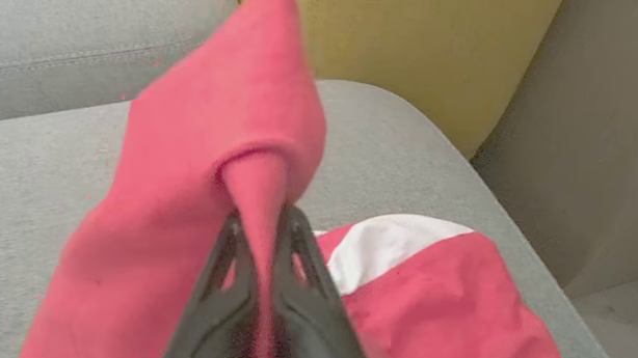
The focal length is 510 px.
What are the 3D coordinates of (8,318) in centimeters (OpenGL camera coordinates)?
(-15.9, -7.2, -24.4)

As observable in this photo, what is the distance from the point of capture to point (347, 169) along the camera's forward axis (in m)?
0.359

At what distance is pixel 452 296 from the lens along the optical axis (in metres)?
0.263

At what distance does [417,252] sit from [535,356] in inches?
2.83

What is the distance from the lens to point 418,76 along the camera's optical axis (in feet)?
1.815

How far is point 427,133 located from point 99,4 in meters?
0.345

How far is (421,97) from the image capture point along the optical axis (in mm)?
576

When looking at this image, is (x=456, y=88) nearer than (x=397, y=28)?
No

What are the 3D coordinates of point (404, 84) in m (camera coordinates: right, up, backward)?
(0.089, 0.100, -0.553)

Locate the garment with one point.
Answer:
(217,119)

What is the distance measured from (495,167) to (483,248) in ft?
1.600

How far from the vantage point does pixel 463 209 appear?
1.155 feet

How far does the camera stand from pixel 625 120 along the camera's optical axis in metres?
0.556

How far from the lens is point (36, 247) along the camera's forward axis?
274 millimetres

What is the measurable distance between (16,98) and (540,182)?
61.7cm

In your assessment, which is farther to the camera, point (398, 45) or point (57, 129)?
point (398, 45)

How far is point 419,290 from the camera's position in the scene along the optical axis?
0.851 ft

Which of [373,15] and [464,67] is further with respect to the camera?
[464,67]
